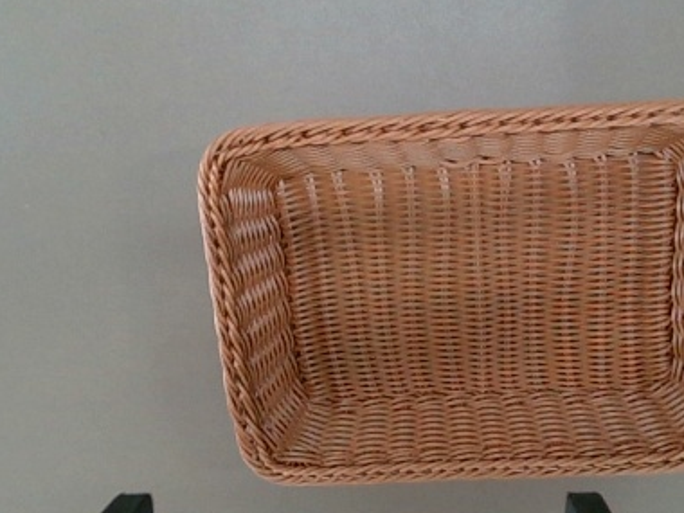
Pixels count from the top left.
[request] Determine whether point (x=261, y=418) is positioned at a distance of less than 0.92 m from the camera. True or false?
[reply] true
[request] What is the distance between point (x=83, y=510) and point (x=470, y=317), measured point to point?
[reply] The real-world distance between point (x=83, y=510) and point (x=470, y=317) is approximately 0.336 m.
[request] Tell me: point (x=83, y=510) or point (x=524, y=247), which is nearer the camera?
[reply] Of point (x=83, y=510) and point (x=524, y=247), nearest the camera position is point (x=524, y=247).
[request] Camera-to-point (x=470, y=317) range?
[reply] From the viewpoint of this photo, point (x=470, y=317) is 0.486 m away.
